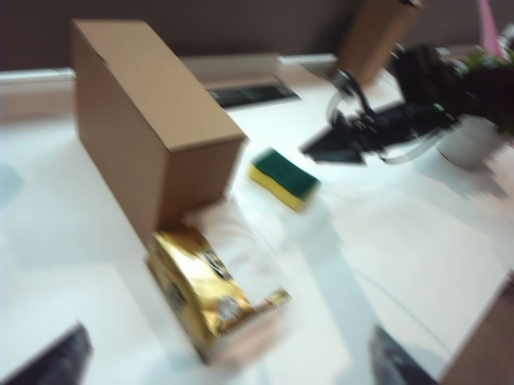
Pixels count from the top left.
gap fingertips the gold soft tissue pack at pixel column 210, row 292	281 millimetres
